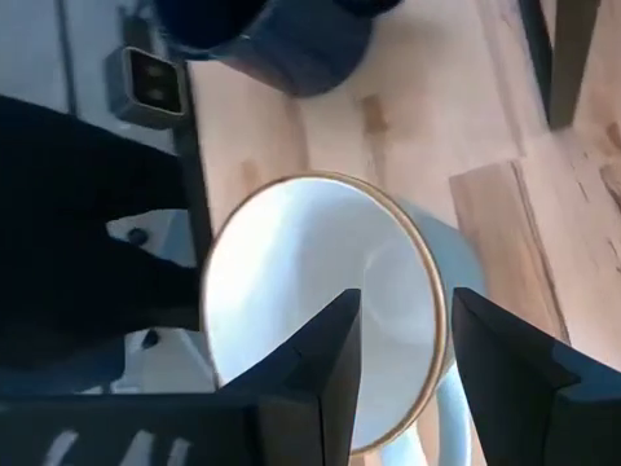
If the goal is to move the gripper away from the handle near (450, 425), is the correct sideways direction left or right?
left

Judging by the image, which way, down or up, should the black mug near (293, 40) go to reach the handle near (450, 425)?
down

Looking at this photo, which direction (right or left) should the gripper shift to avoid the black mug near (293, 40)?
right

